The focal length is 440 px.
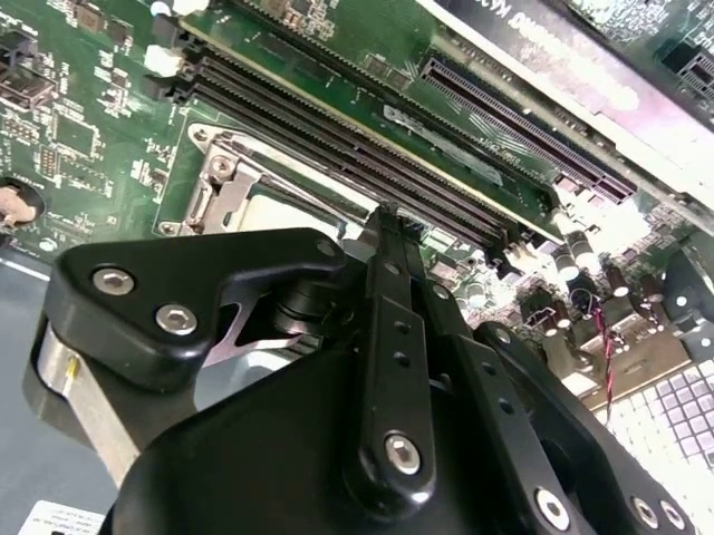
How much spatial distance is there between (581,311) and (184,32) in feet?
0.606

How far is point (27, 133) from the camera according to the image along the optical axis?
0.584 feet

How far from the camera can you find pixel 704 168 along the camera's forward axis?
0.281 ft

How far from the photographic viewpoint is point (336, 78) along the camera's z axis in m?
0.138

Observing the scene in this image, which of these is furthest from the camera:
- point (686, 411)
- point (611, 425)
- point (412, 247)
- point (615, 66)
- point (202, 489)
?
point (611, 425)

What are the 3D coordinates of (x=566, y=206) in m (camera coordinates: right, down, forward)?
(0.084, -0.023, 0.176)

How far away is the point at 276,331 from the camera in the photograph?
109 mm

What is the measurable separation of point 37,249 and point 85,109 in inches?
3.81

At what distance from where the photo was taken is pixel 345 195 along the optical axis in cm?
18.2

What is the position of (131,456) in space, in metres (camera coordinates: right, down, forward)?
(-0.032, 0.027, 0.063)

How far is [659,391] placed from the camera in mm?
184

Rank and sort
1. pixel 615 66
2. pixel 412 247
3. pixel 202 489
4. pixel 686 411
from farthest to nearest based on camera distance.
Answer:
pixel 686 411
pixel 412 247
pixel 615 66
pixel 202 489

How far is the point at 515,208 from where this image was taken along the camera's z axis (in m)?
0.144

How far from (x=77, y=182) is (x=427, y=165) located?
15.6 cm

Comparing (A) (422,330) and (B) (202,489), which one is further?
(A) (422,330)

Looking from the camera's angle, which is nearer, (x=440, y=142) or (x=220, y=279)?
(x=220, y=279)

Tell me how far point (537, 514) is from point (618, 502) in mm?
26

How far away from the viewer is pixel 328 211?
18.3cm

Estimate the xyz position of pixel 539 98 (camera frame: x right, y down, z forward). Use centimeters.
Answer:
(3.4, -3.1, 8.2)

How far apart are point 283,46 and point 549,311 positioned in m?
0.156

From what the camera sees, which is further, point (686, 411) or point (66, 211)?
point (66, 211)

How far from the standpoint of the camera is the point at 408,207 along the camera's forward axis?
0.178m

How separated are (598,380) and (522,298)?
0.171 feet
